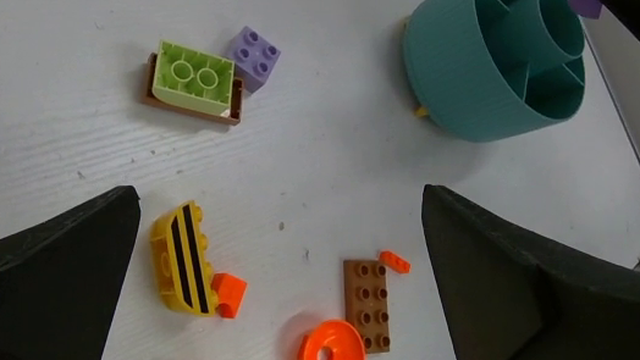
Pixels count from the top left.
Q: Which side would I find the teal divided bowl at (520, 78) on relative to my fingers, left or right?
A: Right, as far as I can tell.
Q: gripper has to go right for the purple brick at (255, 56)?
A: no
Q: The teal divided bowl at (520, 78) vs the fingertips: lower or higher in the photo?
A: In the photo, the teal divided bowl at (520, 78) appears higher than the fingertips.
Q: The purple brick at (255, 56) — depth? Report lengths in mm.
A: Maybe 329 mm.
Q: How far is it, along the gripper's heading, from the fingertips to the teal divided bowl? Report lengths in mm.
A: That'd be 192 mm.
